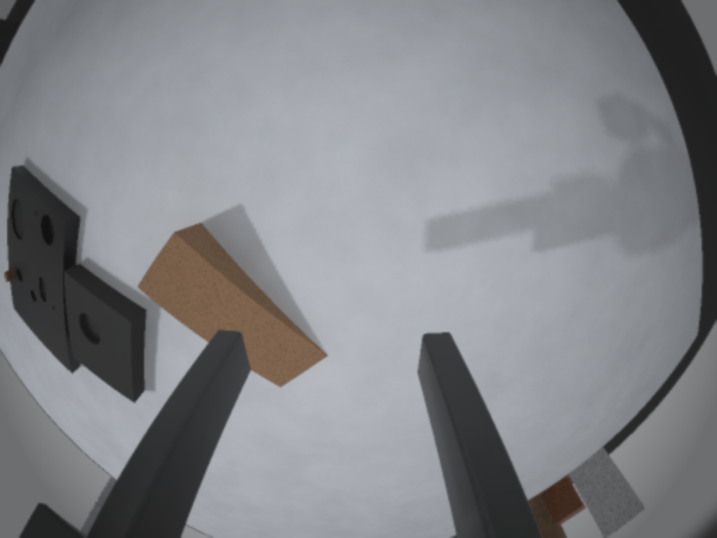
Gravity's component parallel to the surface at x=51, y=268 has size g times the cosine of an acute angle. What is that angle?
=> 90 deg.
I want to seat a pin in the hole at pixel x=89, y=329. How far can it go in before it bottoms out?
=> 0.9 cm.
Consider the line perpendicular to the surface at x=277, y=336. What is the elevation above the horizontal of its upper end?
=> 76 deg.
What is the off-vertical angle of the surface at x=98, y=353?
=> 90 deg.
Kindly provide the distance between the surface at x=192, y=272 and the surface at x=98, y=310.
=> 12.4 cm.
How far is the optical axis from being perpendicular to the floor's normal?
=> 72 deg.
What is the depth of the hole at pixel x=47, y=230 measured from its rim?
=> 0.9 cm.
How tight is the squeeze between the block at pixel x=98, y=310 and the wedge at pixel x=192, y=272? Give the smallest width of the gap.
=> 4.5 cm.
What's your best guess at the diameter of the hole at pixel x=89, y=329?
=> 3.3 cm.
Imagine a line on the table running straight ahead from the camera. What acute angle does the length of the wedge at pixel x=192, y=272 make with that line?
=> 35 deg.
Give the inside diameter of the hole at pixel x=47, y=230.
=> 3.0 cm.
